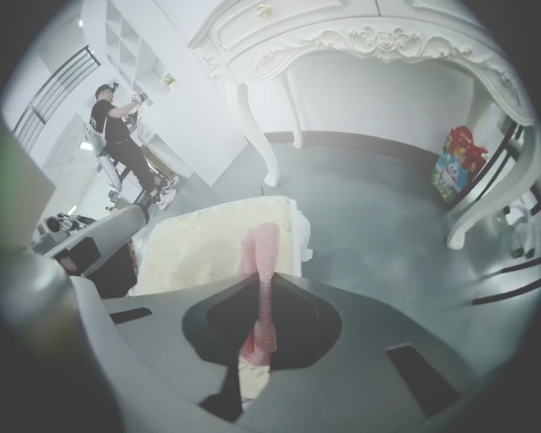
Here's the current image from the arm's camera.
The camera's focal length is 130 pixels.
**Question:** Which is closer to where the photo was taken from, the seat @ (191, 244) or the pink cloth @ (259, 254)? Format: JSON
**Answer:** {"answer": "pink cloth"}

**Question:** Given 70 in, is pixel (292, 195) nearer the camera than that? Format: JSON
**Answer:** {"answer": true}

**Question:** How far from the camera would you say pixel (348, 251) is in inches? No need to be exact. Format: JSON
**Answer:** {"answer_in": 17}

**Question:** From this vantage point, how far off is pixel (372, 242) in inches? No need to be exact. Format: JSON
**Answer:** {"answer_in": 16}

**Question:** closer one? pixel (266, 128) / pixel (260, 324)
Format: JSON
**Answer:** {"answer": "pixel (260, 324)"}

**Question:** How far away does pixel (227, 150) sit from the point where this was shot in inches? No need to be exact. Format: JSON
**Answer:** {"answer_in": 41}

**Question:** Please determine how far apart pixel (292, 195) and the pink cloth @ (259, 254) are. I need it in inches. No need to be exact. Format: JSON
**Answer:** {"answer_in": 24}

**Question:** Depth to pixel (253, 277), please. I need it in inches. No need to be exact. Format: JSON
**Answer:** {"answer_in": 4}

